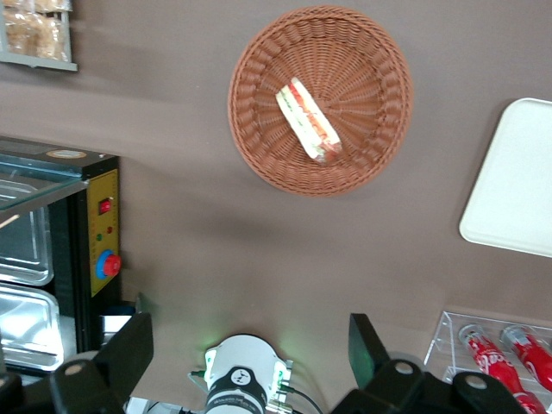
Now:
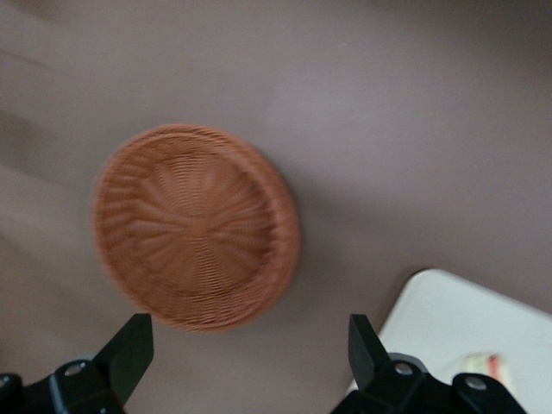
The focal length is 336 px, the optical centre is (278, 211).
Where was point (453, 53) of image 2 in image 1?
out of view
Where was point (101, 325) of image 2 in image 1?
[236, 221]
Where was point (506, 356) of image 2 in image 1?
out of view
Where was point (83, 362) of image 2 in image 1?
on the gripper
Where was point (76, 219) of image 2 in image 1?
[201, 130]
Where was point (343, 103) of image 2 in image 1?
out of view
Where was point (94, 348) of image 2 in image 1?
[232, 243]
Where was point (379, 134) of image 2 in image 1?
out of view
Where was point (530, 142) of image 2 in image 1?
out of view
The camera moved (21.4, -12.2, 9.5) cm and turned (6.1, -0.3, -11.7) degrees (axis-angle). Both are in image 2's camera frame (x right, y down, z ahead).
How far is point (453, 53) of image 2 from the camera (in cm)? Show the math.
In image 1: out of view, so can't triangulate
Estimated depth ≈ 41.1 cm
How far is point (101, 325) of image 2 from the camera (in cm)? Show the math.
In image 1: (236, 221)
Lens distortion: small
Corrected for the turn = (236, 221) rotated by (-6.1, 0.3, 11.7) degrees = (233, 248)
Shift in x = 233 - 101 = 132 px
Pixels from centre = 233 - 278 = -45 px
Depth = (focal length × move right - pixels from centre × move ahead) / shift = (336 × 21.4 - (-45) × 9.5) / 132 = (7190.4 - (-427.5)) / 132 = 7617.9 / 132 = 57.7 cm
